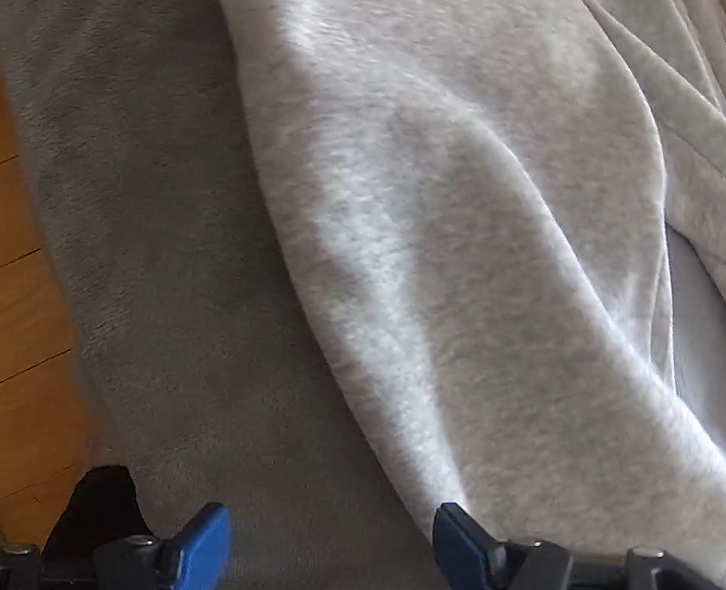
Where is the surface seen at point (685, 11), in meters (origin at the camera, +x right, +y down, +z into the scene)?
(0.230, -0.213, 0.320)

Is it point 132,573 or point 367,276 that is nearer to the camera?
point 132,573

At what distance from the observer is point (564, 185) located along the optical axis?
23.8 cm

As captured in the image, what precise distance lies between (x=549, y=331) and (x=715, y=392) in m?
0.178

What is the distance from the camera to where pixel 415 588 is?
204 mm

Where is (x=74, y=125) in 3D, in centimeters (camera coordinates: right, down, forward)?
(-11.3, -7.3, 20.0)

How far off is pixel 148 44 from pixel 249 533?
0.196m

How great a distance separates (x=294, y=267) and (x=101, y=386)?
0.087 meters

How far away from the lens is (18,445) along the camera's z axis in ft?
2.023

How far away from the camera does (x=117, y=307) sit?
19.6cm

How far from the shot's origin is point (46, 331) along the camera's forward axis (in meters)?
0.643

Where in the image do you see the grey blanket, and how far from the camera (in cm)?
(175, 320), 19.8 cm

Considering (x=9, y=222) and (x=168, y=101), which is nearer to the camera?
(x=168, y=101)

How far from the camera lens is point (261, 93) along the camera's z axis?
19.1 cm

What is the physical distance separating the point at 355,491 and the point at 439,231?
10.2cm

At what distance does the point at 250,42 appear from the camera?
0.626 ft

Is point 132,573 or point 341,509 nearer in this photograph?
point 132,573

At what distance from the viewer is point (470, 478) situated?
20.6cm
